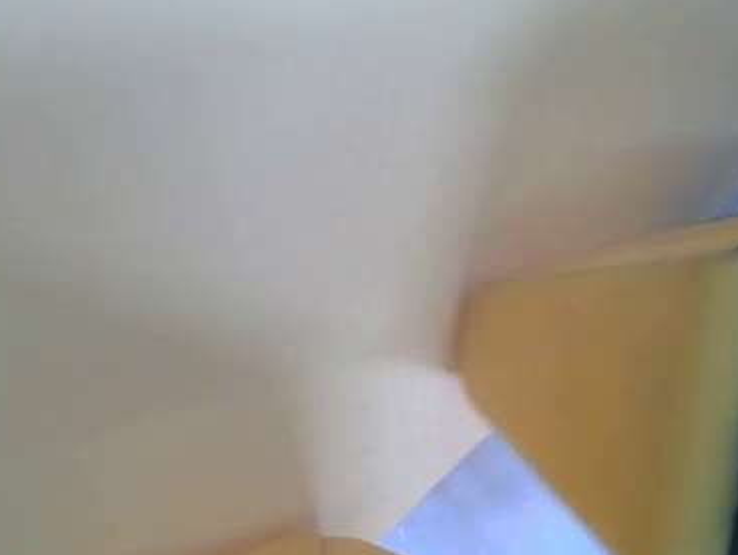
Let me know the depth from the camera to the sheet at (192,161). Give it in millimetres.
The depth is 94mm.
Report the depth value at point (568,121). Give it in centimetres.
Its depth is about 12.6cm.
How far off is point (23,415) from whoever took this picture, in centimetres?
8.6cm, roughly.
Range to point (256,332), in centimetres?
It's about 10.0cm away.
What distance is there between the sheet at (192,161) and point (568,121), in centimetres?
Roughly 6.2cm in a straight line.
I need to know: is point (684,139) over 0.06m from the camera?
Yes.
